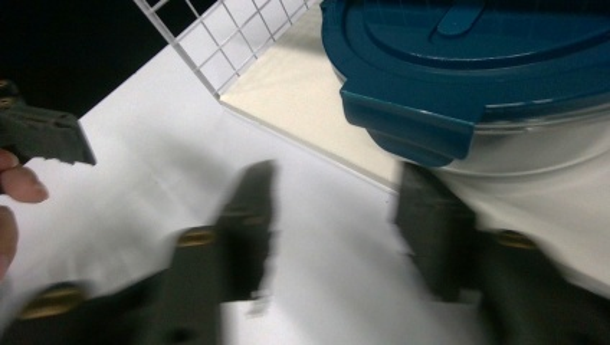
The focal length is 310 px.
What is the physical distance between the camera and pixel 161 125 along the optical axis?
0.312m

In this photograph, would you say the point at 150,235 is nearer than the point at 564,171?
No

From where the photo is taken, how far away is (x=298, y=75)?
0.817ft

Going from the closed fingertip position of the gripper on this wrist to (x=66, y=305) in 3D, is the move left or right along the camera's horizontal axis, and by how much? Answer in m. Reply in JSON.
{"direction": "left", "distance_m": 0.051}

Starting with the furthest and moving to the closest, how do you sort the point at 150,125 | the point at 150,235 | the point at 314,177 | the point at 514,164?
the point at 150,125 → the point at 150,235 → the point at 314,177 → the point at 514,164

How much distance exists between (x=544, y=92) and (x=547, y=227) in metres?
0.068

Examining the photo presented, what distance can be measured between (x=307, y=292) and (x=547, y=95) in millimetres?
131

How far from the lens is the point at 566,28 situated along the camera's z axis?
0.092 m

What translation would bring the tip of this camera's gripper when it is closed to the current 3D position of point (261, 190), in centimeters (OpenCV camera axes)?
(-2.1, -0.1, -2.5)

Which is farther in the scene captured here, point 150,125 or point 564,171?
point 150,125

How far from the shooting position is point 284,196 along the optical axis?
0.670 ft

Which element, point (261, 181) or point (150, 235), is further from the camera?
point (150, 235)

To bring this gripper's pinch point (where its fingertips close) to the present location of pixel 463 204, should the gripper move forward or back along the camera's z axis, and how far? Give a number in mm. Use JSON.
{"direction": "back", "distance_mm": 37}

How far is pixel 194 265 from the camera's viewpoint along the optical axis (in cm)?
6.3

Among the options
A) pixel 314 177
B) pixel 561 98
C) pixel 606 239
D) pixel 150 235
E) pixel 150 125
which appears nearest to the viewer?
pixel 561 98

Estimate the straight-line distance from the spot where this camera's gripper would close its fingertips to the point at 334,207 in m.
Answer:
0.075

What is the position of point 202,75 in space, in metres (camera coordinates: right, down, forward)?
(-0.086, -0.081, 0.262)

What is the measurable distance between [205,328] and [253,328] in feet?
0.413

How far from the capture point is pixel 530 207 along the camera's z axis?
13.3 centimetres

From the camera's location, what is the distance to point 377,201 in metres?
0.177

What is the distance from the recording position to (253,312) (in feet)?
0.549

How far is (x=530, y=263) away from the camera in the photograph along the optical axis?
6.3 centimetres

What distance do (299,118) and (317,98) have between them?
0.020 m

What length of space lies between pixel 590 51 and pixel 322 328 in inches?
5.71

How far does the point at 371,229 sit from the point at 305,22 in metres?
0.213

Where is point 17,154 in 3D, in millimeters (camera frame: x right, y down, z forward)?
(-148, -9, 161)

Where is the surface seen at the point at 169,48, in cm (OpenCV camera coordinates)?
(-18.2, -16.7, 41.9)
